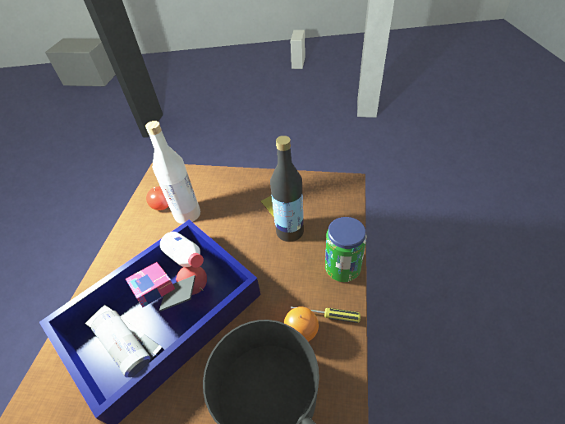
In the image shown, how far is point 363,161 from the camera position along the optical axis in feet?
7.452

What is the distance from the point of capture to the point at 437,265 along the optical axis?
1714mm

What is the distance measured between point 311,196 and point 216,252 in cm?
34.4

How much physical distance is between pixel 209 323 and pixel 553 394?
138.5cm

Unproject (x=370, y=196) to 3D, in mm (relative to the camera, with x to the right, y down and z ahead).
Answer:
(517, -89, 2056)

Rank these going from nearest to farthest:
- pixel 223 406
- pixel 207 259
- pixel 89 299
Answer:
1. pixel 223 406
2. pixel 89 299
3. pixel 207 259

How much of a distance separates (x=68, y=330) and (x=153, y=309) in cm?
18.4

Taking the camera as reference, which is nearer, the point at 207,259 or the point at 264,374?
the point at 264,374

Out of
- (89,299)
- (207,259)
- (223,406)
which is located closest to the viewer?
(223,406)

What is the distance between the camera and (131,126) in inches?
106.26

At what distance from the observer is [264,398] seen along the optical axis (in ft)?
2.246

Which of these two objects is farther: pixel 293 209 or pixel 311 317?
pixel 293 209

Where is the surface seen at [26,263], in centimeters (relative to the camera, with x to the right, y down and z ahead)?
(-133.9, 26.9, 188.9)

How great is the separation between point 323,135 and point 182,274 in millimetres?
1872

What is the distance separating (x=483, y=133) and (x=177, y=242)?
2.333m

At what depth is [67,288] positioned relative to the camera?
176.9 cm

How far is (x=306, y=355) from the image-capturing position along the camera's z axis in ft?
2.235

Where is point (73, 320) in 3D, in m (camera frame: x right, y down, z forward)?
(-0.463, 0.241, 0.795)

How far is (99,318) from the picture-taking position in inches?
27.86

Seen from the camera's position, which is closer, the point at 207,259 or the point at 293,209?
the point at 293,209

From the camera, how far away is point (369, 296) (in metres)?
1.628

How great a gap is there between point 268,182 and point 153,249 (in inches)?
15.98

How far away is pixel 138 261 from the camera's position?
33.30 inches
